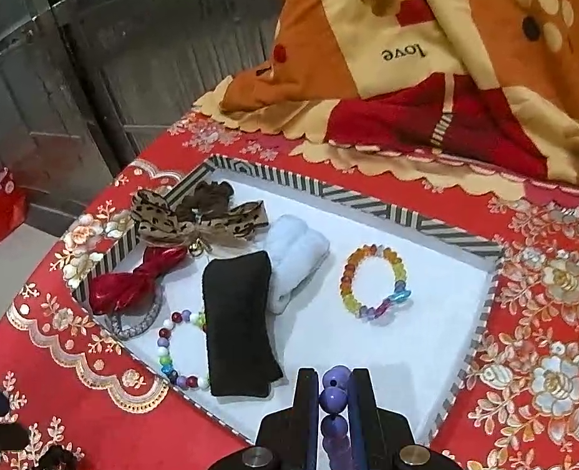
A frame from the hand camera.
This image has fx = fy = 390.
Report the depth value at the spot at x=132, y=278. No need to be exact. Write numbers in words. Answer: Thirteen inches
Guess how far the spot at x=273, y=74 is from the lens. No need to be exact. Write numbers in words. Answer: Twenty-two inches
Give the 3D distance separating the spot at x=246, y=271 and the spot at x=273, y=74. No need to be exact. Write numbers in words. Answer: Sixteen inches
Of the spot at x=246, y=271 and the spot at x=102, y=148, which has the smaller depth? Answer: The spot at x=246, y=271
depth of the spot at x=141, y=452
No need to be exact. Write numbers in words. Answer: Ten inches
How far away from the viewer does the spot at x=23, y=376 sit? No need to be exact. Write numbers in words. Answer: Twelve inches
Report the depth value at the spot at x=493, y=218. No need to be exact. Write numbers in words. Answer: Fourteen inches
